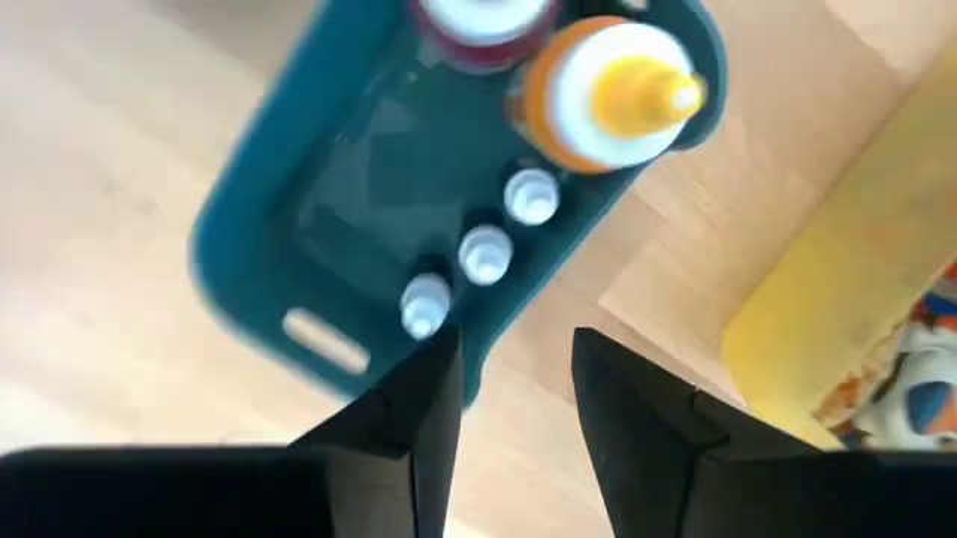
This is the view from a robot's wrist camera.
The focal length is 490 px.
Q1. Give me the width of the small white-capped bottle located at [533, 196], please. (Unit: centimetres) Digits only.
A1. 1.8

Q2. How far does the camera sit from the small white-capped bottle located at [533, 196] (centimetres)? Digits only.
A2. 15.7

